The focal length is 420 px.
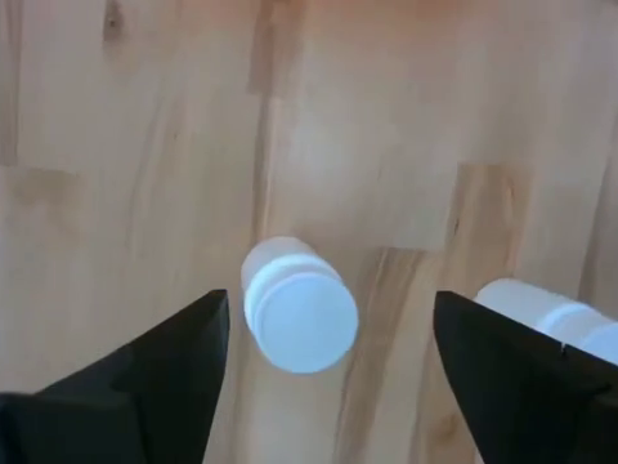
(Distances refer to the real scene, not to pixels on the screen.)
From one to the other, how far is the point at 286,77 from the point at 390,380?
0.547ft

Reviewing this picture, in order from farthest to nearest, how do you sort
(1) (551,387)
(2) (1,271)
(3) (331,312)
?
1. (2) (1,271)
2. (3) (331,312)
3. (1) (551,387)

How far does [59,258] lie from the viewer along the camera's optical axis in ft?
0.619

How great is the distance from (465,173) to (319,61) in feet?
0.307

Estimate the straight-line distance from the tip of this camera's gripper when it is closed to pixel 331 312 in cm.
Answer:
3.4

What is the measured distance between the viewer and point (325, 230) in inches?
8.25

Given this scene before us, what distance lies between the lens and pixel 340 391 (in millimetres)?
224

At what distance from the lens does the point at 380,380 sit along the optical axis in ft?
0.748

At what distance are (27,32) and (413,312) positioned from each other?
0.737 feet

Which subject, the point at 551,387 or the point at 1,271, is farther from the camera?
the point at 1,271

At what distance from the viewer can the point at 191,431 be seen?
7.7cm

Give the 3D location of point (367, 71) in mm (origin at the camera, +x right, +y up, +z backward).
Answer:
(28, 77, -202)

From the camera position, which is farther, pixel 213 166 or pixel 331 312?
pixel 213 166

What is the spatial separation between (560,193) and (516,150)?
3.7cm

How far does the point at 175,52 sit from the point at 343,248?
12.1 centimetres

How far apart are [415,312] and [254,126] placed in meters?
0.128

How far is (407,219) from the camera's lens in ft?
0.712

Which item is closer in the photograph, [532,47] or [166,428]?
[166,428]

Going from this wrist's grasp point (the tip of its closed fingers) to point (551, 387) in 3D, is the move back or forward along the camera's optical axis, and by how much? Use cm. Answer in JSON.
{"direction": "back", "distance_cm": 4.4}

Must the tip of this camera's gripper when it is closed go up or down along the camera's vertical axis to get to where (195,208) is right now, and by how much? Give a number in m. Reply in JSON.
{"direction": "up", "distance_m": 0.031}

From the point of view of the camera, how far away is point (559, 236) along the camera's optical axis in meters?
0.235

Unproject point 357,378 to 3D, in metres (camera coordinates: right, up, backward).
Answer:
(0.026, -0.079, -0.225)

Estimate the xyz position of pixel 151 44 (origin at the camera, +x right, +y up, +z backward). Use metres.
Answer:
(-0.070, 0.083, -0.183)

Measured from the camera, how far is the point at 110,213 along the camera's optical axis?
0.623 ft

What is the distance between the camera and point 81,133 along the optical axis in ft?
0.600

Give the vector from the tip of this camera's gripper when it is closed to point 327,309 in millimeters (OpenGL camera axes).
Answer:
(0, -6, -33)

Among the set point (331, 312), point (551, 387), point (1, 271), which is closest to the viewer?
point (551, 387)
